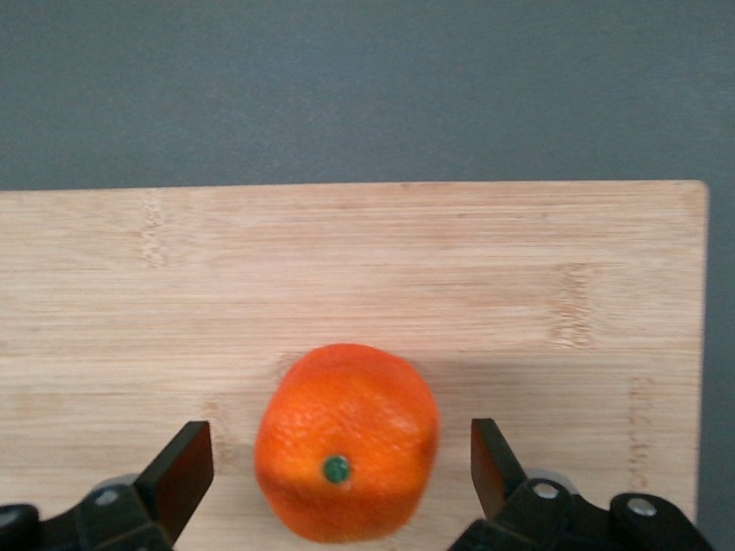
Q: Relative to the gripper's current aim, how far over and up or down is the board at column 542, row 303?
A: Right by 8.4 centimetres, up by 5.0 centimetres.
Q: What left-right and up-down translation of the end effector aligns it with the orange, leaving depth alone?
A: Right by 0.3 centimetres, up by 1.4 centimetres.
Q: Could you estimate how far the board is from the camera?
A: 19.1 centimetres.
Q: I'd like the distance from the camera to the orange.
A: 14.2 centimetres.
